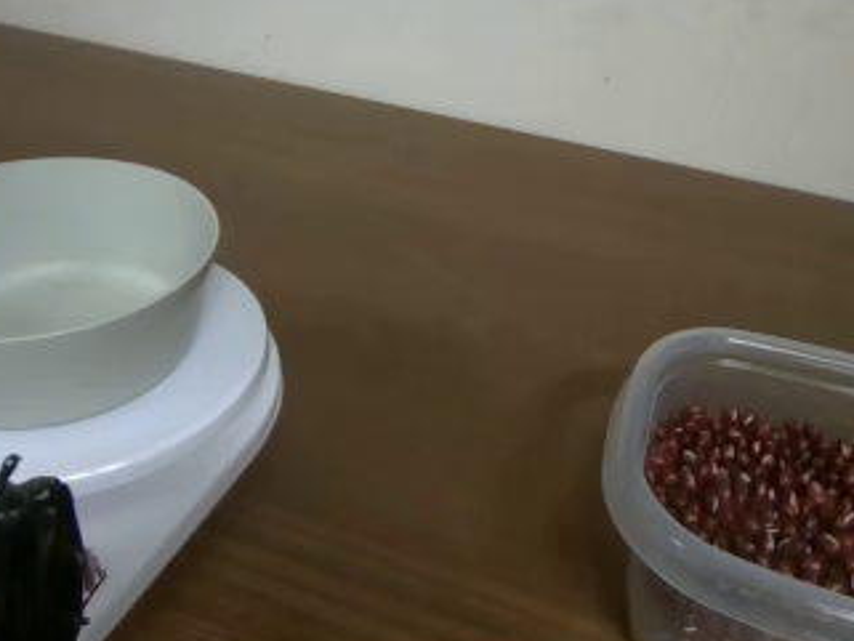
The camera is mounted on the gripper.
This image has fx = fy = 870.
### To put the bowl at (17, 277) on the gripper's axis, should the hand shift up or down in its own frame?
Move down.

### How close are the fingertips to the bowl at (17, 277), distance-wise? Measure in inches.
12 inches away.

